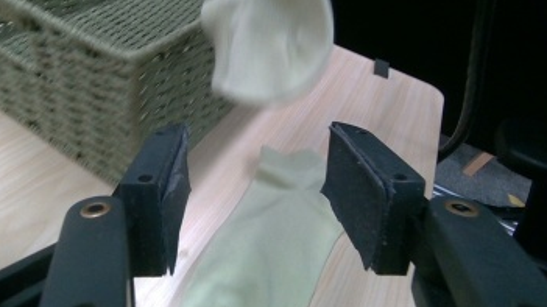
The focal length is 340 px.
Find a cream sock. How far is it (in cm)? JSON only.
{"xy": [254, 278], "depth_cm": 22.0}
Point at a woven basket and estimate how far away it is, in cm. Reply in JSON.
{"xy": [56, 22], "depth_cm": 18.6}
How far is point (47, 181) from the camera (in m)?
0.245
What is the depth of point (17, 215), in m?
0.222
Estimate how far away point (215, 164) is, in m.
0.286
